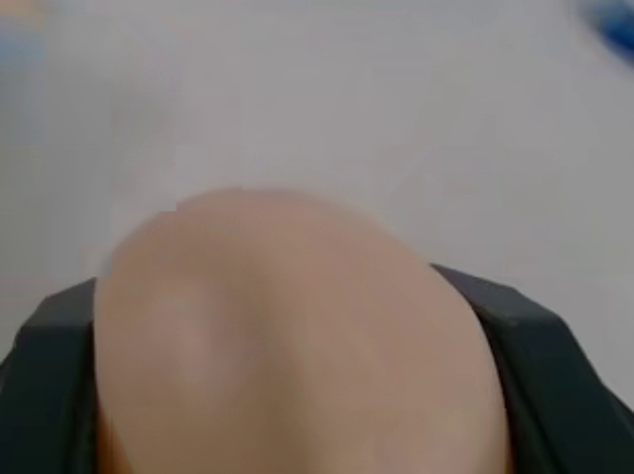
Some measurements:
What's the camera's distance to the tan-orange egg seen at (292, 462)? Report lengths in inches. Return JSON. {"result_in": 2.4}
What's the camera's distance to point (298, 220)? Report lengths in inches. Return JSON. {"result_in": 3.0}
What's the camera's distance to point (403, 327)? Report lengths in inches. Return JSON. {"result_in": 2.7}
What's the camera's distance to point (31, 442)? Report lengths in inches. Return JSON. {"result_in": 2.4}
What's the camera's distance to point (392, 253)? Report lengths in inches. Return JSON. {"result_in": 3.0}
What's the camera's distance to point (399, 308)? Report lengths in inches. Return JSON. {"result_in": 2.8}
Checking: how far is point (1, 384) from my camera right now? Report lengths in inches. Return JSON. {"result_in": 2.6}
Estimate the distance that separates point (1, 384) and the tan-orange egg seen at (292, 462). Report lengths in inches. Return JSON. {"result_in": 1.0}
